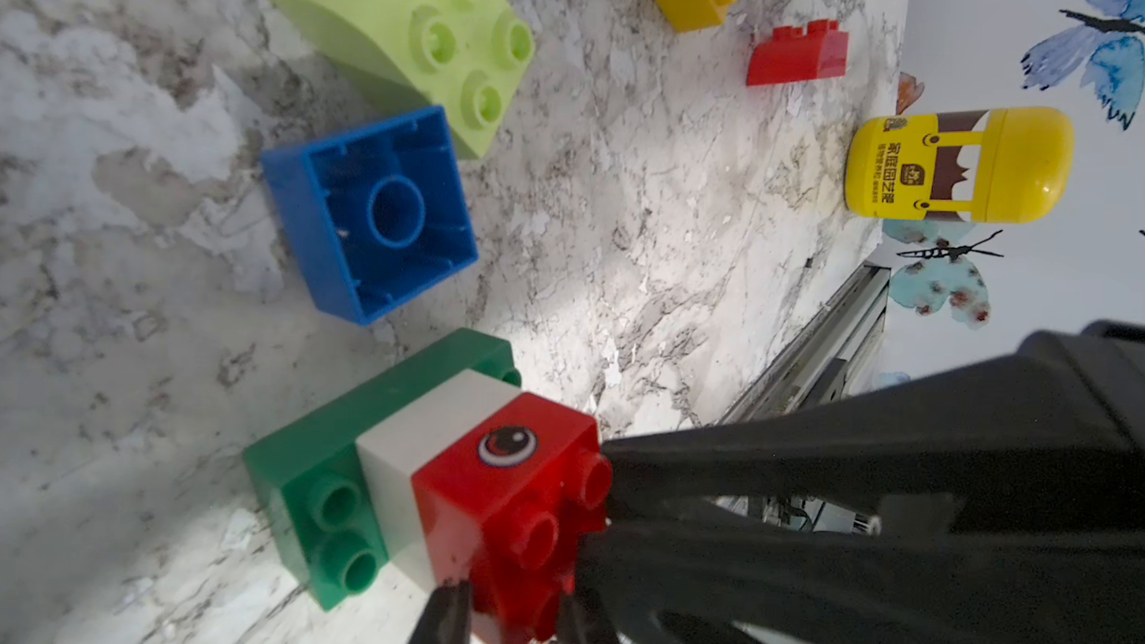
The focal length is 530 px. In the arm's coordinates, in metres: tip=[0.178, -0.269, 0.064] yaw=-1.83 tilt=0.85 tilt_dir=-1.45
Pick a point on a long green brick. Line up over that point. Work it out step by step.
Long green brick: at (314, 463)
Spot straight below the gripper: (506, 608)
Gap right in the picture ≈ -0.017 m
Gap up in the picture ≈ 0.020 m
Picture right, in the arm's axes = (cos(yaw), sin(yaw)) = (cos(-1.83), sin(-1.83)) = (-0.256, -0.967)
Picture up, in the arm's axes = (-sin(yaw), cos(yaw)) = (0.967, -0.256)
Move = gap right · picture right + gap up · picture up = -0.017 · (-0.256, -0.967) + 0.020 · (0.967, -0.256) = (0.024, 0.011) m
Target = tip + move = (0.178, -0.269) + (0.024, 0.011) = (0.202, -0.258) m
Length of the move = √(0.024² + 0.011²) = 0.026 m
Lined up to begin with (within 0.02 m)? 0.026 ≥ 0.02, so no
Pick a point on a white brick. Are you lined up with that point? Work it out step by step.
White brick: at (398, 474)
Spot straight below the gripper: (506, 608)
Gap right in the picture ≈ -0.009 m
Gap up in the picture ≈ 0.020 m
Picture right, in the arm's axes = (cos(yaw), sin(yaw)) = (cos(-1.83), sin(-1.83)) = (-0.256, -0.967)
Picture up, in the arm's axes = (-sin(yaw), cos(yaw)) = (0.967, -0.256)
Move = gap right · picture right + gap up · picture up = -0.009 · (-0.256, -0.967) + 0.020 · (0.967, -0.256) = (0.022, 0.004) m
Target = tip + move = (0.178, -0.269) + (0.022, 0.004) = (0.200, -0.265) m
Length of the move = √(0.022² + 0.004²) = 0.022 m
Lined up (within 0.02 m)? 0.022 ≥ 0.02, so no
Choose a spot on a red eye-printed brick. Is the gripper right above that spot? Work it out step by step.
Red eye-printed brick: at (504, 506)
Spot straight below the gripper: (506, 608)
Gap right in the picture ≈ -0.005 m
Gap up in the picture ≈ 0.022 m
Picture right, in the arm's axes = (cos(yaw), sin(yaw)) = (cos(-1.83), sin(-1.83)) = (-0.256, -0.967)
Picture up, in the arm's axes = (-sin(yaw), cos(yaw)) = (0.967, -0.256)
Move = gap right · picture right + gap up · picture up = -0.005 · (-0.256, -0.967) + 0.022 · (0.967, -0.256) = (0.023, -0.001) m
Target = tip + move = (0.178, -0.269) + (0.023, -0.001) = (0.201, -0.270) m
Length of the move = √(0.023² + (-0.001)²) = 0.023 m
Lined up (within 0.02 m)? 0.023 ≥ 0.02, so no
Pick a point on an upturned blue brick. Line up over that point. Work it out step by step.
Upturned blue brick: at (371, 214)
Spot straight below the gripper: (506, 608)
Gap right in the picture ≈ -0.005 m
Gap up in the picture ≈ 0.065 m
Picture right, in the arm's axes = (cos(yaw), sin(yaw)) = (cos(-1.83), sin(-1.83)) = (-0.256, -0.967)
Picture up, in the arm's axes = (-sin(yaw), cos(yaw)) = (0.967, -0.256)
Move = gap right · picture right + gap up · picture up = -0.005 · (-0.256, -0.967) + 0.065 · (0.967, -0.256) = (0.064, -0.012) m
Target = tip + move = (0.178, -0.269) + (0.064, -0.012) = (0.242, -0.281) m
Length of the move = √(0.064² + (-0.012)²) = 0.065 m
Lined up to begin with (within 0.02 m)? 0.065 ≥ 0.02, so no
